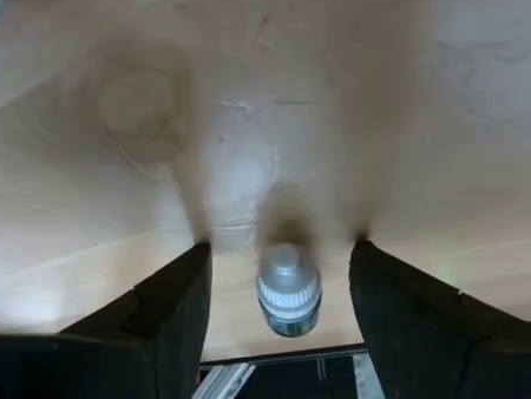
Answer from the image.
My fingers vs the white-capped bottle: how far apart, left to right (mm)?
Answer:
5 to the right
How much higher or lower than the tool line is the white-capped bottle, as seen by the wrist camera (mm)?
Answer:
5 down
